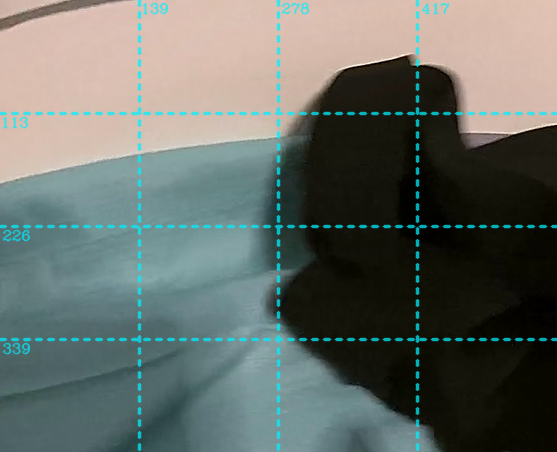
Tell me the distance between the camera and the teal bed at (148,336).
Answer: The teal bed at (148,336) lies at roughly 21.2 cm from the camera.
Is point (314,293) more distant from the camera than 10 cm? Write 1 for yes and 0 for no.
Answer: 1
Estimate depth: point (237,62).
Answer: The camera sees point (237,62) at a depth of 28.2 cm.
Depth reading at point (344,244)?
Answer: Point (344,244) has a depth from the camera of 21.7 cm.
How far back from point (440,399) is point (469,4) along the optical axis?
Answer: The camera's distance to point (469,4) is greater than its distance to point (440,399) by 11.4 cm.
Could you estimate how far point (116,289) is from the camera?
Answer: The distance from the camera to point (116,289) is 23.8 cm.
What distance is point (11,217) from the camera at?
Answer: Point (11,217) sits 27.1 cm from the camera.
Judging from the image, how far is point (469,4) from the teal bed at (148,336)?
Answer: The straight-line distance between point (469,4) and the teal bed at (148,336) is 28.8 cm.
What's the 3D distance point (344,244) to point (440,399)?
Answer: The actual distance between point (344,244) and point (440,399) is close to 8.3 cm.
